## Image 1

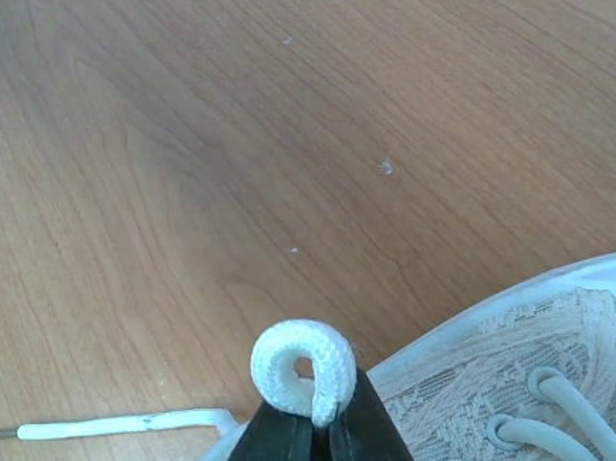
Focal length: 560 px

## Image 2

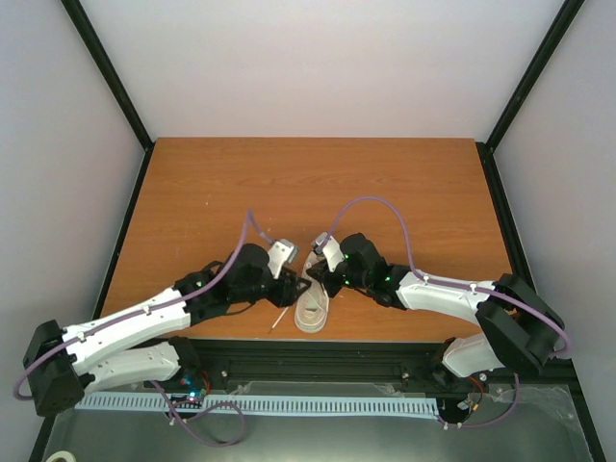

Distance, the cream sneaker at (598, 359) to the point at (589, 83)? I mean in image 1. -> Approx. 0.13 m
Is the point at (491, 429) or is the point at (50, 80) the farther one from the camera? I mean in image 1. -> The point at (50, 80)
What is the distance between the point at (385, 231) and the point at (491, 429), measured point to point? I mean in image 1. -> Approx. 0.10 m
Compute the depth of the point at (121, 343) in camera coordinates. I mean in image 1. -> Approx. 0.22 m
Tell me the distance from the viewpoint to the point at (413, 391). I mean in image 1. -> Approx. 0.14 m
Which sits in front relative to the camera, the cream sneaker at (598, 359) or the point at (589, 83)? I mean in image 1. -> The cream sneaker at (598, 359)
